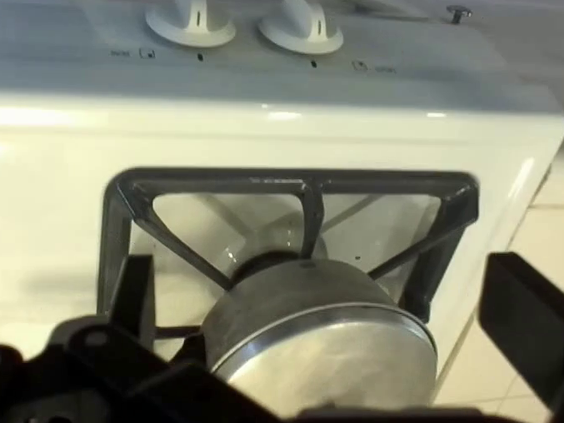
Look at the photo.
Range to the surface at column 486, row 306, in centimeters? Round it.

Estimated at 16 cm.

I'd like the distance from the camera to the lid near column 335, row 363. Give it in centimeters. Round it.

The depth is 37 cm.

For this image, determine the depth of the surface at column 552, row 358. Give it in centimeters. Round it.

14 cm, roughly.

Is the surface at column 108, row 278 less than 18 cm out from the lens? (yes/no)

No

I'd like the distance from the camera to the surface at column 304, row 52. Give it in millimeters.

It's roughly 399 mm from the lens.

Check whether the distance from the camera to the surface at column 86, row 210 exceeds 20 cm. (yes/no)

Yes

